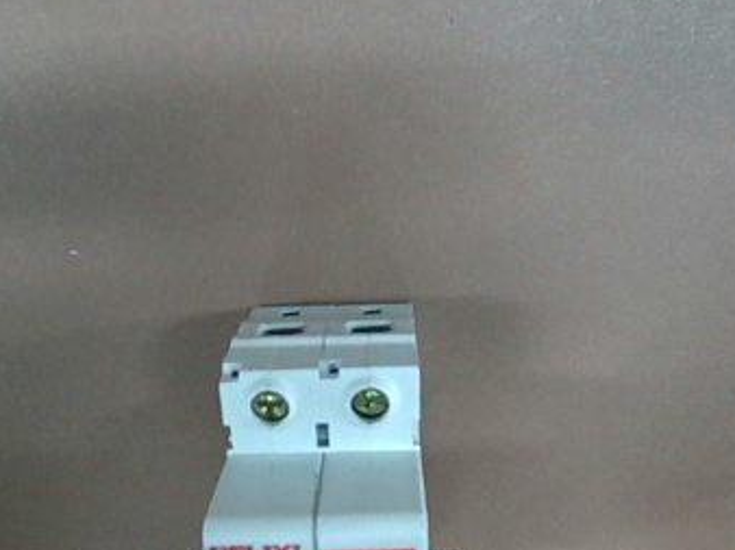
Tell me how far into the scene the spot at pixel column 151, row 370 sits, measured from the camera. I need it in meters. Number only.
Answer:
0.193
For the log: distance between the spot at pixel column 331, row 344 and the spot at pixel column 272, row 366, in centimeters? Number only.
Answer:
1.4
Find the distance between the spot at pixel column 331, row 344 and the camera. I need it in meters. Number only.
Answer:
0.160
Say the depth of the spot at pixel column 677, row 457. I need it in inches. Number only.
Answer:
7.6
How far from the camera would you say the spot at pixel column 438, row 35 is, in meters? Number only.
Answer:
0.172
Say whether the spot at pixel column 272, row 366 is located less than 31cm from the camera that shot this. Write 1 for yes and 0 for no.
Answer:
1
